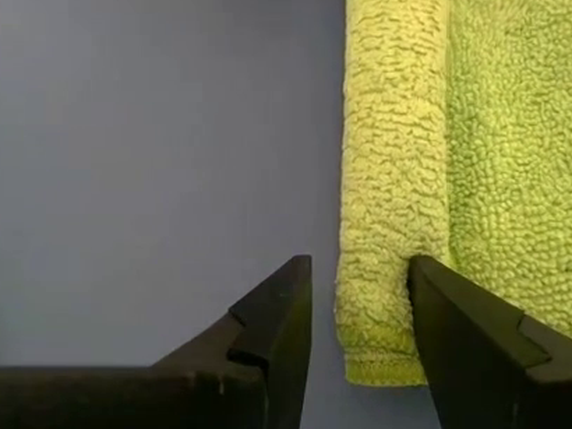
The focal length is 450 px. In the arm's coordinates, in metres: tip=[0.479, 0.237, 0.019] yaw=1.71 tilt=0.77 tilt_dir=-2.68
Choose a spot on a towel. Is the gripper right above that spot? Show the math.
Towel: at (551, 147)
Going straight down, the gripper lands at: (362, 280)
Gap right in the image ≈ 0.054 m
Gap up in the image ≈ 0.043 m
Image right, in the arm's axes = (cos(yaw), sin(yaw)) = (cos(1.71), sin(1.71)) = (-0.139, 0.990)
Image up, in the arm's axes = (-sin(yaw), cos(yaw)) = (-0.990, -0.139)
Move = gap right × image right + gap up × image up = 0.054 × (-0.139, 0.990) + 0.043 × (-0.990, -0.139) = (-0.050, 0.047) m
Goal = tip + move = (0.479, 0.237) + (-0.050, 0.047) = (0.429, 0.284) m
Distance to move = √((-0.050)² + 0.047²) = 0.069 m
Lined up (within 0.02 m)? 0.069 ≥ 0.02, so no
